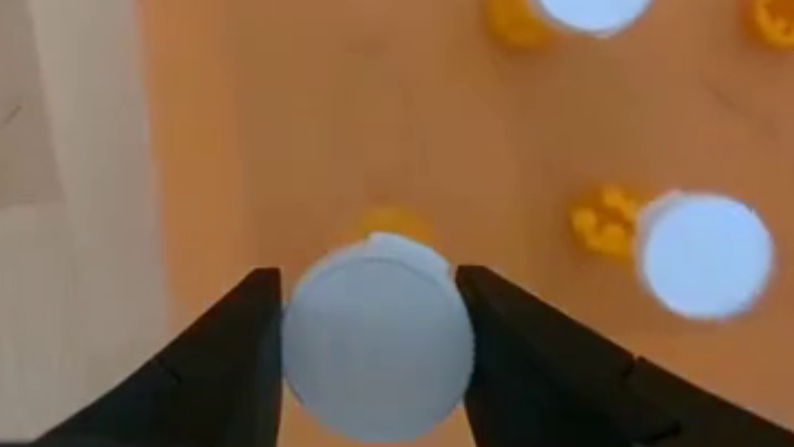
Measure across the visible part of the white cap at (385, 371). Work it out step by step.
True span ≈ 2.8 cm
Edges: (341, 251), (410, 438)
Span in pixels = √((410 - 341)² + (438 - 251)²) = 199 px
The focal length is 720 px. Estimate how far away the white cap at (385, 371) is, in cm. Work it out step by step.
Distance from the camera = focal length · true span / span in pixels = 720 · 2.8 / 199 = 10.1 cm
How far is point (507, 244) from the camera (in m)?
0.213
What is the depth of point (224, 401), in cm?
6.5
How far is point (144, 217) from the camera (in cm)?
22.0
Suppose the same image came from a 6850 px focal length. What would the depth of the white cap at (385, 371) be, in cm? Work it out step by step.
Distance from the camera = focal length · true span / span in pixels = 6850 · 2.8 / 199 = 96.4 cm
